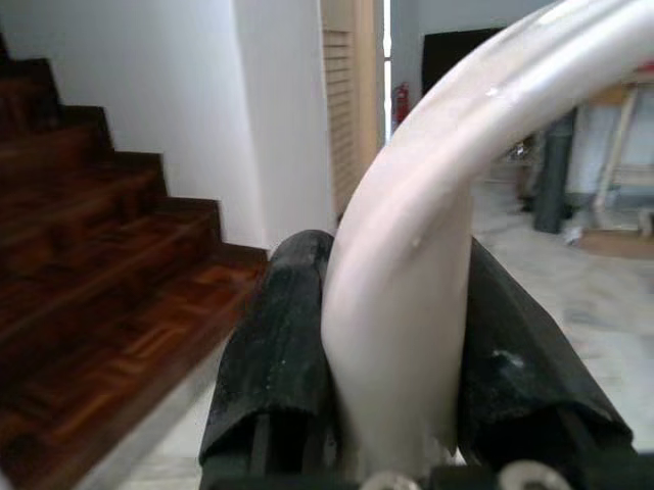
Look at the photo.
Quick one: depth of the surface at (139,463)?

93.9 cm.

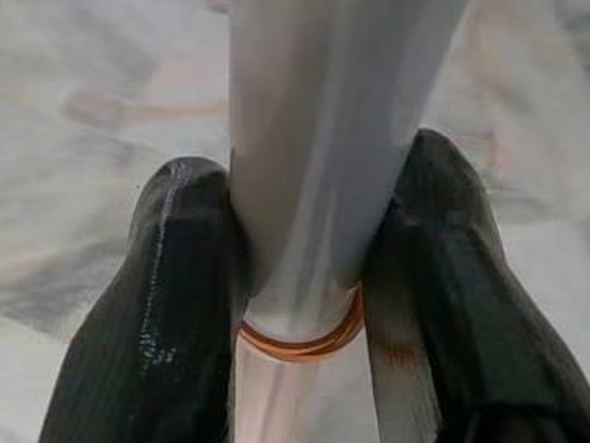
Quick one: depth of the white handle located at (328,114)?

6.5 cm.

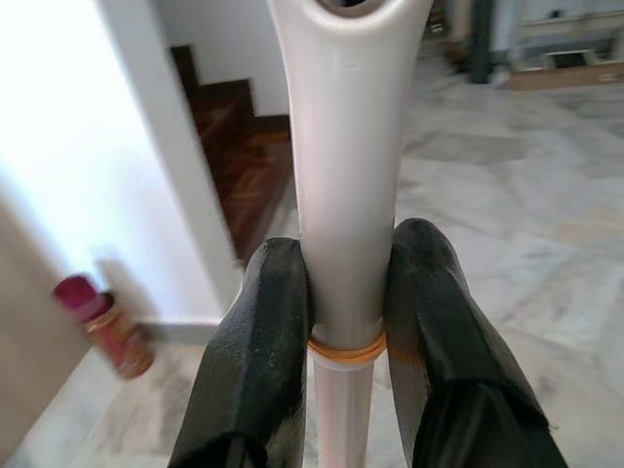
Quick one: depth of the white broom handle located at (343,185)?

7.1 cm.

